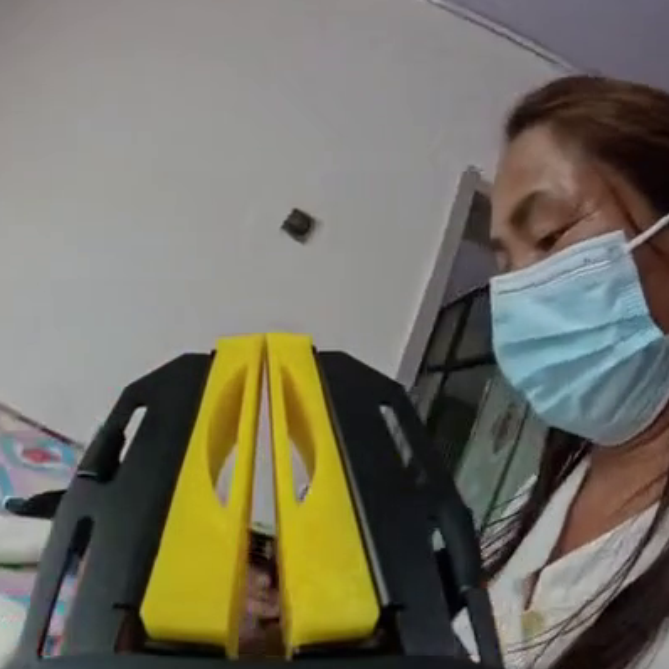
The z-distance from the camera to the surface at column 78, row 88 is 4 ft.
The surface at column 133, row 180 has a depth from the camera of 4 ft.
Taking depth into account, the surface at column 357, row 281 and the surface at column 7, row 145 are 4 ft apart.
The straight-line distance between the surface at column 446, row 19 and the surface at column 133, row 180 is 4 ft.
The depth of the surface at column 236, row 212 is 4 ft.
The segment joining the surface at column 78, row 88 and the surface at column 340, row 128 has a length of 3 ft.
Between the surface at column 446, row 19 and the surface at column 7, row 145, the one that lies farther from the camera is the surface at column 446, row 19.
